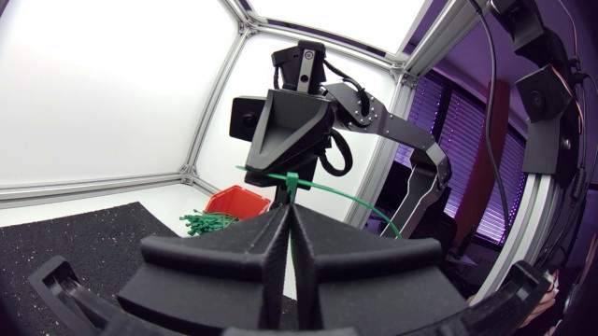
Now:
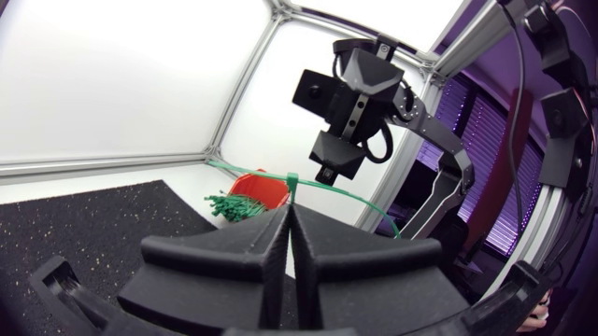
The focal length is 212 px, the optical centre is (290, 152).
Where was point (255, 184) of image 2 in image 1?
[231, 200]
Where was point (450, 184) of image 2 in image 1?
[426, 180]
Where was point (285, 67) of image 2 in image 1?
[255, 80]
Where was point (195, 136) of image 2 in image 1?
[170, 156]
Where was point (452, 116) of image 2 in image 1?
[429, 115]
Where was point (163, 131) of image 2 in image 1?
[137, 152]
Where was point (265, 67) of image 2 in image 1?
[235, 82]
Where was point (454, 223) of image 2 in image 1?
[442, 220]
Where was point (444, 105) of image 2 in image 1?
[420, 104]
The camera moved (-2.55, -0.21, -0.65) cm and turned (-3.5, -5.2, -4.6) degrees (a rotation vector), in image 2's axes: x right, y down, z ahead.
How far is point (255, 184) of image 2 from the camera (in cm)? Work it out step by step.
In image 1: (231, 200)
Lens distortion: small
Without the rotation = (231, 200) rotated by (3.5, 5.2, 4.6) degrees = (249, 182)
Parallax in x = 249 - 255 = -6 px, too small to triangulate
Depth by eye ≈ 74.2 cm
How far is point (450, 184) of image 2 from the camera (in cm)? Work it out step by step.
In image 1: (426, 180)
Lens distortion: too large to triangulate
Depth by eye ≈ 31.6 cm
